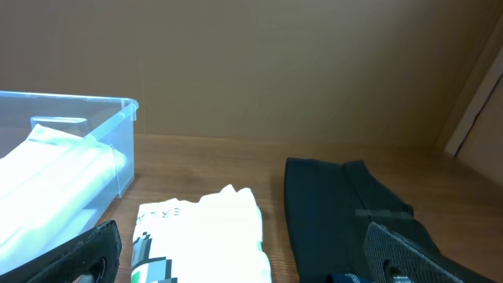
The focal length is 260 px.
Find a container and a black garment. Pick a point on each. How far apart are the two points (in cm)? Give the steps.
Container: pixel (95, 118), depth ≈ 41.8 cm
Black garment: pixel (335, 196), depth ≈ 37.0 cm
Difference in the image plane ≈ 39.8 cm
Depth difference = 41.8 − 37.0 = 4.8 cm
Distance = √(difference in the image plane² + depth difference²) = √(39.8² + 4.8²) = 40.1 cm
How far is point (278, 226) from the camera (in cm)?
36.4
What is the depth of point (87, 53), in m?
0.542
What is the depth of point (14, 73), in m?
0.555
